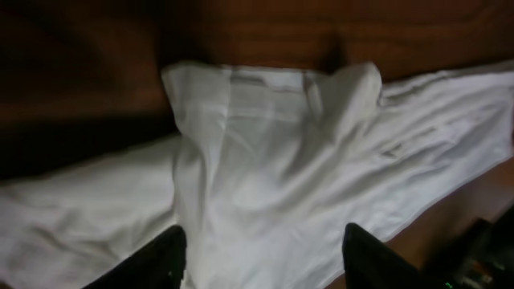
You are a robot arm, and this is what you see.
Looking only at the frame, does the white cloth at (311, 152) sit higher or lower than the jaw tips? Higher.
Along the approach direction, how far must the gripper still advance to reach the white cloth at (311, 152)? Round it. 10 cm.
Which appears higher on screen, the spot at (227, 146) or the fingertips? The spot at (227, 146).
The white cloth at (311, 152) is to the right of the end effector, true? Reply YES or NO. YES.
